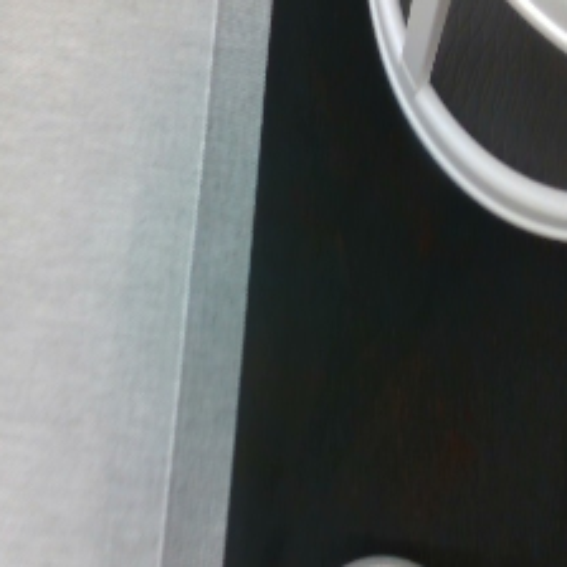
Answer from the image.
Judging by eye, point <403, 115> is 0.457 metres from the camera.
From where the picture was taken, point <254, 482> is about 0.418 metres away.
Point <229, 340> has a depth from the camera of 0.435 metres.
The distance from the camera to point <254, 461> is 0.420 metres.
The depth of point <375, 193> is 0.448 metres.
From where the picture was taken, point <259, 208> is about 0.449 metres away.
